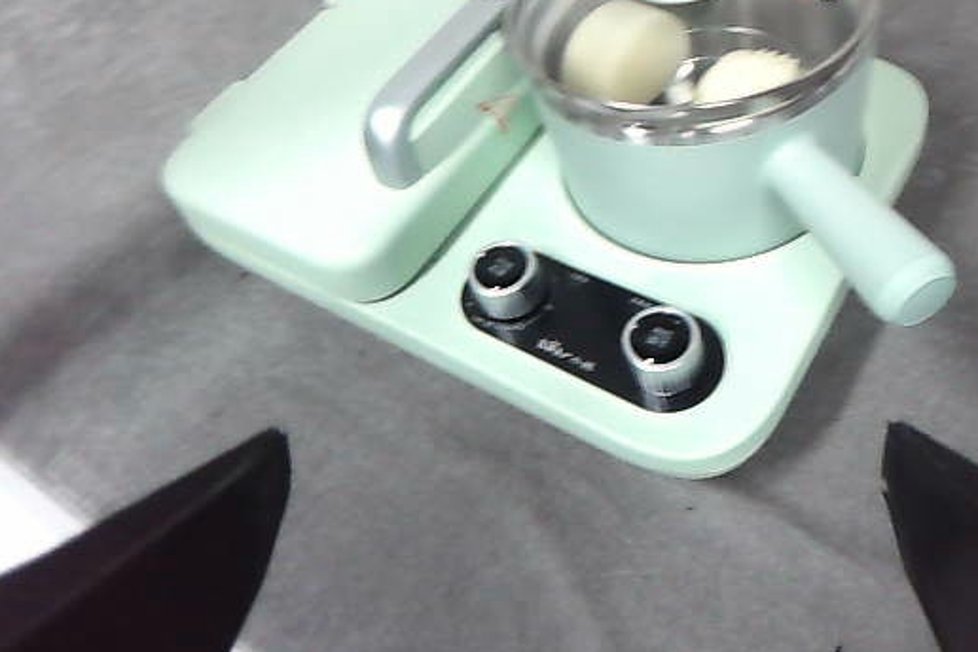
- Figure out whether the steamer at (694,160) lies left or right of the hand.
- right
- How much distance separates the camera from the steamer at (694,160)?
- 34.3 cm
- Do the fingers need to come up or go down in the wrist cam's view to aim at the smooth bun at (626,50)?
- up
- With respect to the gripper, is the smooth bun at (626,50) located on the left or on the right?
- right
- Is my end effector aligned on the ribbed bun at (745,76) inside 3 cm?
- no
